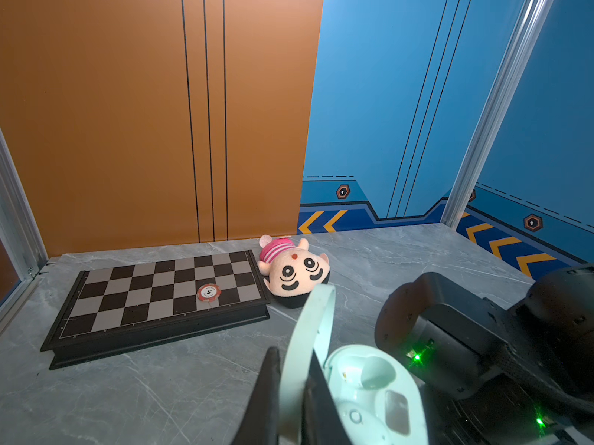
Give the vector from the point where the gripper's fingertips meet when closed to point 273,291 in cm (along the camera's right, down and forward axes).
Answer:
(-4.0, 6.5, 35.0)

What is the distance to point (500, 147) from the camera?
2.557 ft

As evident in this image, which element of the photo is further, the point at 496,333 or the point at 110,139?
the point at 110,139

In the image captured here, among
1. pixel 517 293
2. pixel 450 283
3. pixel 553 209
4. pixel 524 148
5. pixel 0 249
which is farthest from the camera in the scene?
pixel 524 148

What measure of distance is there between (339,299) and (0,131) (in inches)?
27.49

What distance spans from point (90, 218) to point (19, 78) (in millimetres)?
261

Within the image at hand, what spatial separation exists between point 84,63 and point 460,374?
2.186ft

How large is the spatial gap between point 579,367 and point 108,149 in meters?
0.690

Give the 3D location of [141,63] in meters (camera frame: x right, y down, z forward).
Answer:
(-0.297, -0.283, 0.461)

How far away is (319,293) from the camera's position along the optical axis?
10.5cm

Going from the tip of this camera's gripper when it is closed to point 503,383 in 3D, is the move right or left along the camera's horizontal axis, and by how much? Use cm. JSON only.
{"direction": "right", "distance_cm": 14.3}

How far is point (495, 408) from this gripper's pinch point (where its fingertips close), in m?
0.178

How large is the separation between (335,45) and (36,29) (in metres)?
0.554

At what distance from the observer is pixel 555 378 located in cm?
15.9

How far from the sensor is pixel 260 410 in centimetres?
6.3

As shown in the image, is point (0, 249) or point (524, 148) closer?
point (0, 249)

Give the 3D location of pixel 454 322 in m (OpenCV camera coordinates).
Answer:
(0.099, 0.059, 0.161)

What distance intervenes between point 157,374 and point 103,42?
53.0 centimetres

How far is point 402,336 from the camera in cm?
17.4

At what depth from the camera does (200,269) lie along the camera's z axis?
19.26 inches

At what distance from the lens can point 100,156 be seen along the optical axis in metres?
0.502

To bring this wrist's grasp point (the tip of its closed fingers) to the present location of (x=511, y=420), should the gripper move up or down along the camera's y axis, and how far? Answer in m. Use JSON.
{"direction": "down", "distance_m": 0.074}

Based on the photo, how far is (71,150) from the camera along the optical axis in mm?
481

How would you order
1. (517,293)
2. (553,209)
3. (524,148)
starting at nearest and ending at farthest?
(517,293), (553,209), (524,148)

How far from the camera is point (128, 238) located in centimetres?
59.0

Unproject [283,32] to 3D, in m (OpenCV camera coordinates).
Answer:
(-0.029, -0.373, 0.517)
